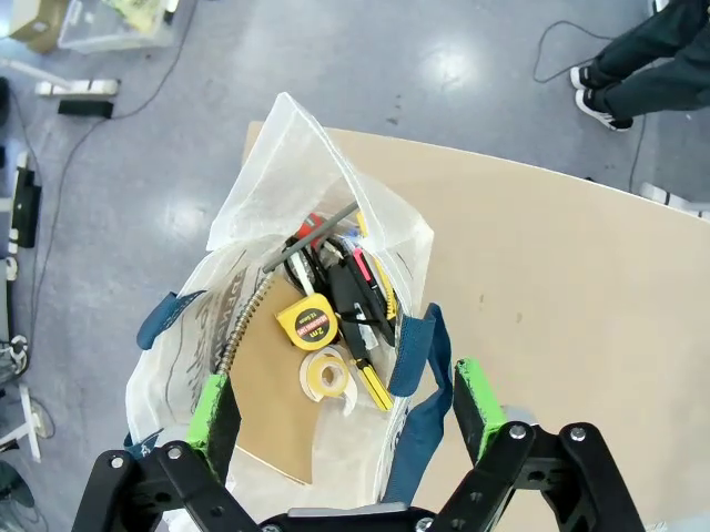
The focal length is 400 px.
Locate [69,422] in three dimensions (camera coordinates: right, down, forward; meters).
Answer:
(-1.511, 0.804, 1.647)

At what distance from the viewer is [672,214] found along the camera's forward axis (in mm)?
446

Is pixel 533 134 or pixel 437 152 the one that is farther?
pixel 533 134

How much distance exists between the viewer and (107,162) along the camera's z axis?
141.3cm

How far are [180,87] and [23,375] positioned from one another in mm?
1765

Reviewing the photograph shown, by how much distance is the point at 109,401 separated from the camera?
1.584m

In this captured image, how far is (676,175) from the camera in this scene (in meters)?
1.273

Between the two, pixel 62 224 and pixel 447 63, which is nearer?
pixel 447 63

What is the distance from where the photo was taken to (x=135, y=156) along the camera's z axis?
1400 millimetres

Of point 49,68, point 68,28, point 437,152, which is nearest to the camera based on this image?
point 437,152

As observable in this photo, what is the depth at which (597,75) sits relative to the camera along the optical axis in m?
1.119

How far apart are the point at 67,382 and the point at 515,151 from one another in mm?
2261

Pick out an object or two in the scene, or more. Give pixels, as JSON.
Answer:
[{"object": "shopping bag", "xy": [298, 365]}]

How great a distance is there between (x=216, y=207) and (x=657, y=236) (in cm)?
134.2

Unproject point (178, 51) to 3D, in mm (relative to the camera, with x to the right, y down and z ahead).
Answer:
(-699, -874, 1324)

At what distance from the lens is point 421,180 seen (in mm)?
471

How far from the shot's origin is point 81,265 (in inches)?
58.74

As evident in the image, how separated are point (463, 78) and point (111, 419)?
2.114 meters
